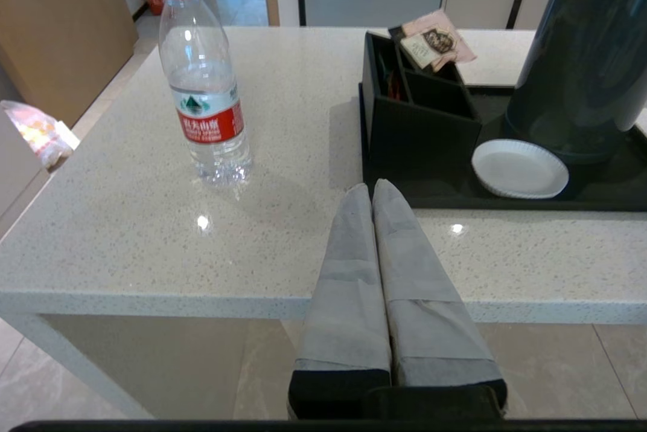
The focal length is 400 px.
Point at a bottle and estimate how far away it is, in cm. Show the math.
Pixel: (207, 100)
Edge pixels: (173, 96), (236, 83)
Size in pixels = sqrt((236 - 173)**2 + (96 - 83)**2) = 64 px
Actual size ~ 5.8 cm
Depth = focal length * actual size / size in pixels = 400 * 5.8 / 64 = 36.2 cm
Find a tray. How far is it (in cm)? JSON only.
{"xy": [551, 202], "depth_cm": 41.2}
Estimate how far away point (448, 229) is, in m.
0.401
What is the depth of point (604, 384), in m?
1.224
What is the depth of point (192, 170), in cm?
46.6
